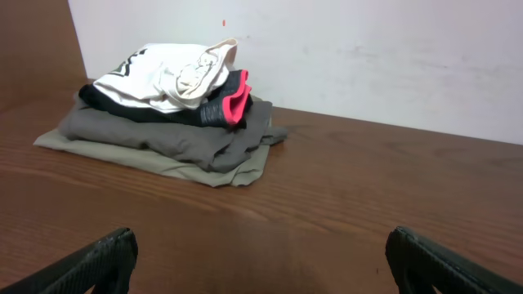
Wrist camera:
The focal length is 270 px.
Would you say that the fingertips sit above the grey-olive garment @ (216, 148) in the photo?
no

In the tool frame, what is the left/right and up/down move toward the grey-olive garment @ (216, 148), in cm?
left: 6.1 / down: 8.2

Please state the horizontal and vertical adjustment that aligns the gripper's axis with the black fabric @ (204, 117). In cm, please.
left: 8.3 / down: 5.4

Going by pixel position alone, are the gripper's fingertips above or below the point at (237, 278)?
above

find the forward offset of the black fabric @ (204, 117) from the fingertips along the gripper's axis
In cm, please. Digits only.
28.2

